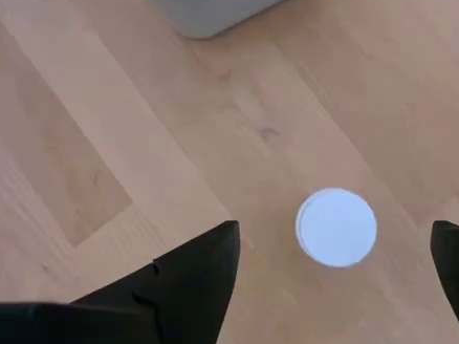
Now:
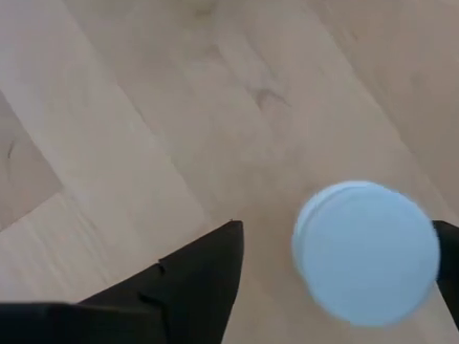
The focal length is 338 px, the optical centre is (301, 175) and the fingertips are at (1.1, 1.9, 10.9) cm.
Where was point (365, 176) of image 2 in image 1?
[340, 185]
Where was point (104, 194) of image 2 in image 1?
[160, 206]
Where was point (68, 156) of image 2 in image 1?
[135, 181]
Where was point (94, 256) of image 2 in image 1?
[155, 249]
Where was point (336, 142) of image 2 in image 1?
[319, 162]
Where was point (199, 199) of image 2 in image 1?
[226, 207]
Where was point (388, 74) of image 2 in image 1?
[352, 115]
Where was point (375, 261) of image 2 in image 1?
[338, 230]
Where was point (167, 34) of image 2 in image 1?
[198, 93]
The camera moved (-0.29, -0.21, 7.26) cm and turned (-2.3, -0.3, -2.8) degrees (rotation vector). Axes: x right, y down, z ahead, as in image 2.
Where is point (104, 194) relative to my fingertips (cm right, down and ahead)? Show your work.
Same point in image 1: (160, 206)
Lens distortion: small
Corrected for the turn = (160, 206) rotated by (2.3, 0.3, 2.8) degrees = (161, 185)
Disparity in x = 161 - 104 = 57 px
Pixels from centre = 161 - 301 = -140 px
Depth = (focal length * move right - pixels from centre * move ahead) / disparity = (338 * (-0.29) - (-140) * 7.26) / 57 = (-98.02 - (-1016.4)) / 57 = 918.38 / 57 = 16.1 cm
Right of the camera = (x - centre x) * depth / focal length = (104 - 301) * 16.1 / 338 = -9.4 cm
Down from the camera = (y - centre y) * depth / focal length = (194 - 175) * 16.1 / 338 = 0.9 cm
From the fingertips = (right, down, depth) - fingertips = (-9.4, 0.9, 16.1) - (1.1, 1.9, 10.9) = (-10.5, -1.0, 5.2) cm
Would the fingertips close on that exact spot? no
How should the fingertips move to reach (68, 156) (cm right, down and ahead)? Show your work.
Same point in image 1: (135, 181)
Lens distortion: small
Corrected for the turn = (135, 181) rotated by (2.3, 0.3, 2.8) degrees = (137, 159)
Disparity in x = 137 - 68 = 69 px
Pixels from centre = 137 - 301 = -164 px
Depth = (focal length * move right - pixels from centre * move ahead) / disparity = (338 * (-0.29) - (-164) * 7.26) / 69 = (-98.02 - (-1190.64)) / 69 = 1092.62 / 69 = 15.8 cm
Right of the camera = (x - centre x) * depth / focal length = (68 - 301) * 15.8 / 338 = -10.9 cm
Down from the camera = (y - centre y) * depth / focal length = (156 - 175) * 15.8 / 338 = -0.9 cm
From the fingertips = (right, down, depth) - fingertips = (-10.9, -0.9, 15.8) - (1.1, 1.9, 10.9) = (-12.0, -2.8, 4.9) cm
Would the fingertips close on that exact spot? no
